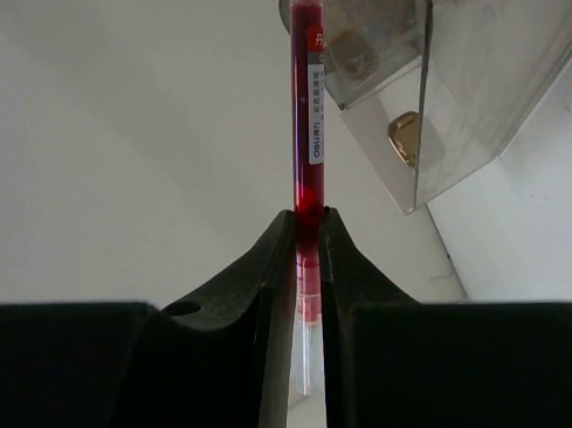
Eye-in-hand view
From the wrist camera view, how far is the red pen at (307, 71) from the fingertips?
approximately 5.2 centimeters
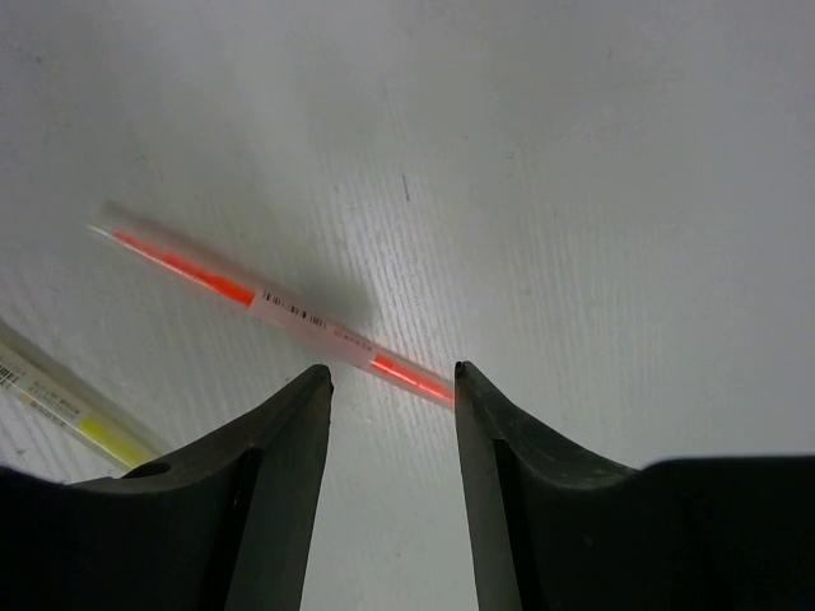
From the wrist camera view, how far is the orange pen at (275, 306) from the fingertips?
approximately 5.4 centimeters
